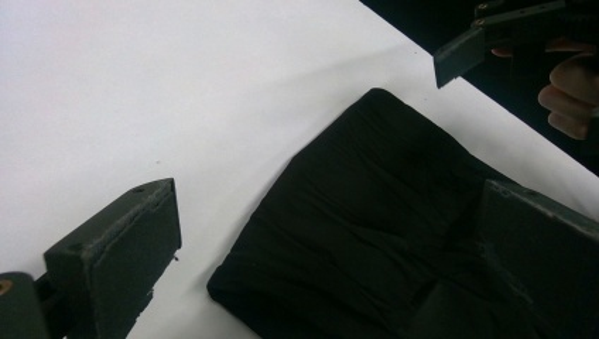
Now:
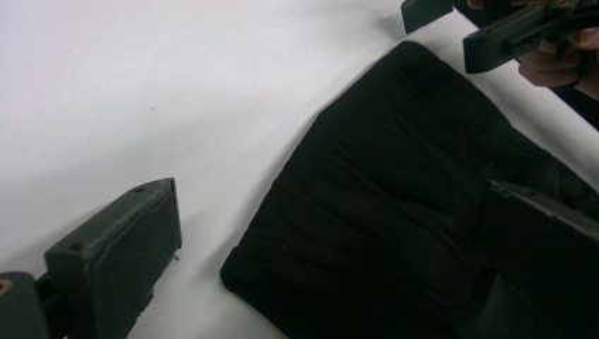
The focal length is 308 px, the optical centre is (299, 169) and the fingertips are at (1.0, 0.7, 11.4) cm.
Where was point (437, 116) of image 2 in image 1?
[400, 153]
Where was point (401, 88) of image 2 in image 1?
[367, 131]
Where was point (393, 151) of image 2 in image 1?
[356, 186]
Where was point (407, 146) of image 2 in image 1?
[369, 180]
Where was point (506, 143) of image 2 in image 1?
[466, 171]
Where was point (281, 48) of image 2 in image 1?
[264, 105]
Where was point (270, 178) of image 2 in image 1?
[249, 212]
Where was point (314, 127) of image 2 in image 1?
[287, 170]
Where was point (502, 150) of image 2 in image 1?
[462, 178]
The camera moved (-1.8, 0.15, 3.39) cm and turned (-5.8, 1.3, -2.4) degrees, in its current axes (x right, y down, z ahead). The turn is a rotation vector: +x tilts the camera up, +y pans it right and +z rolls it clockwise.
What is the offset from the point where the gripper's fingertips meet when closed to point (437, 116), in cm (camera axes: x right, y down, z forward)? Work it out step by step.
In image 1: (400, 153)
Lens distortion: small
Corrected for the turn = (400, 153) rotated by (5.8, -1.3, 2.4) degrees = (394, 126)
Disparity in x = 394 − 437 = -43 px
Pixels from centre = 394 − 299 = 95 px
Depth = (focal length × move right − pixels from centre × move ahead) / disparity = (308 × (-1.8) − 95 × 3.39) / (-43) = (-554.4 − 322.05) / (-43) = -876.45 / (-43) = 20.4 cm
Right of the camera = (x − centre x) × depth / focal length = (437 − 299) × 20.4 / 308 = 9.1 cm
Down from the camera = (y − centre y) × depth / focal length = (116 − 169) × 20.4 / 308 = -3.5 cm
Offset = (right, down, depth) − fingertips = (9.1, -3.5, 20.4) − (1.0, 0.7, 11.4) = (8.1, -4.2, 9.0) cm
Would closing now pinch that exact spot? no
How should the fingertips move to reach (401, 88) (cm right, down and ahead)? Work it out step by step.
In image 1: (367, 131)
Lens distortion: small
Corrected for the turn = (367, 131) rotated by (5.8, -1.3, 2.4) degrees = (363, 102)
Disparity in x = 363 − 401 = -38 px
Pixels from centre = 363 − 299 = 64 px
Depth = (focal length × move right − pixels from centre × move ahead) / disparity = (308 × (-1.8) − 64 × 3.39) / (-38) = (-554.4 − 216.96) / (-38) = -771.36 / (-38) = 20.3 cm
Right of the camera = (x − centre x) × depth / focal length = (401 − 299) × 20.3 / 308 = 6.7 cm
Down from the camera = (y − centre y) × depth / focal length = (88 − 169) × 20.3 / 308 = -5.3 cm
Offset = (right, down, depth) − fingertips = (6.7, -5.3, 20.3) − (1.0, 0.7, 11.4) = (5.7, -6.0, 8.9) cm
Would closing now pinch that exact spot? no
